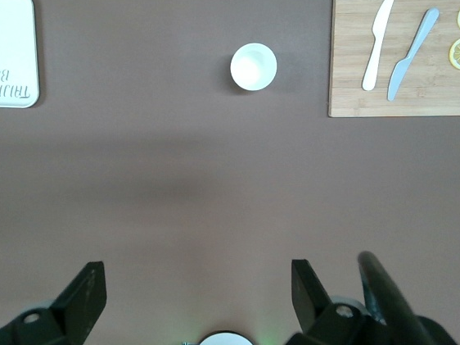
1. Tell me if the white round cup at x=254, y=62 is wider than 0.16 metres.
No.
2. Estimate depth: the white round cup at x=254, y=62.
55.9 centimetres.
